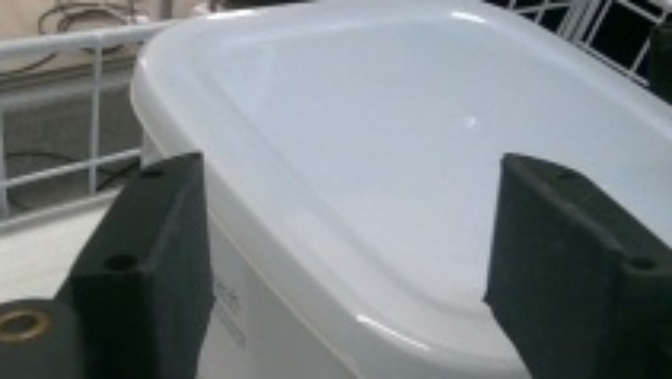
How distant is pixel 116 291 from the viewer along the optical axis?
0.252 feet

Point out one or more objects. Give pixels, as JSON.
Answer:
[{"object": "container", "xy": [428, 167]}]

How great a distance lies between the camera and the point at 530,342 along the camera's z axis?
97 mm

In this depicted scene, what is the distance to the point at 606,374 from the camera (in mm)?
80

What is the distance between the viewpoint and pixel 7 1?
1976mm

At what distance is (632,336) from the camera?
0.079 m

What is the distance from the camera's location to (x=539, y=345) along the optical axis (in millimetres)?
94
